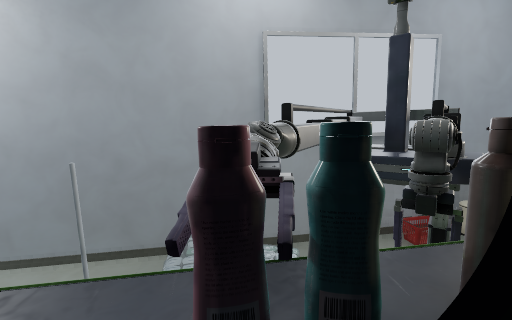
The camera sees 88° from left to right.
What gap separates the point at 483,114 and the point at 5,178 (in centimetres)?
515.1

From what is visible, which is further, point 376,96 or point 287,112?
point 376,96

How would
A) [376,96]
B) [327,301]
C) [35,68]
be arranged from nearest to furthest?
[327,301]
[35,68]
[376,96]

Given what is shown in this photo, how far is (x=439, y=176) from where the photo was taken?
470 mm

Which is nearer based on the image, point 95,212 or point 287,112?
point 287,112

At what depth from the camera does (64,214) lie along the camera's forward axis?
2.63m

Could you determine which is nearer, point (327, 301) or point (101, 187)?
point (327, 301)

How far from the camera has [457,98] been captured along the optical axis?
307.4 centimetres

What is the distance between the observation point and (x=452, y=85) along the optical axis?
3.04 m

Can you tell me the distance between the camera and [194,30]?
256.4 centimetres

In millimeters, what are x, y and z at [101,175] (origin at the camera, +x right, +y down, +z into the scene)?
(-1527, 153, 2629)

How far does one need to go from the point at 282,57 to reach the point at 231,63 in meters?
0.53

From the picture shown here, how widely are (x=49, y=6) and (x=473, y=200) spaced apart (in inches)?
128.18

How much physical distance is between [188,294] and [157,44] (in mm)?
2704

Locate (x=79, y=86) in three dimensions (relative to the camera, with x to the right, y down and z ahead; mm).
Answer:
(-1652, -688, 2489)

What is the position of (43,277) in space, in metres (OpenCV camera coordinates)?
(-1.970, 1.089, 2.466)

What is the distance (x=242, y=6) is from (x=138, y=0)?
3.165ft

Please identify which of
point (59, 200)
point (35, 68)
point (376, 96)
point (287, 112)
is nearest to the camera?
point (287, 112)

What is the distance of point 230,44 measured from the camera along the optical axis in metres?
2.63

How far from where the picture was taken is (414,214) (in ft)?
10.53

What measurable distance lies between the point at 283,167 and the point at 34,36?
262.1cm

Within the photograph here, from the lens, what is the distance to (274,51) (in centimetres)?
269.3

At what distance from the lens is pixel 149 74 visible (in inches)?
100.86
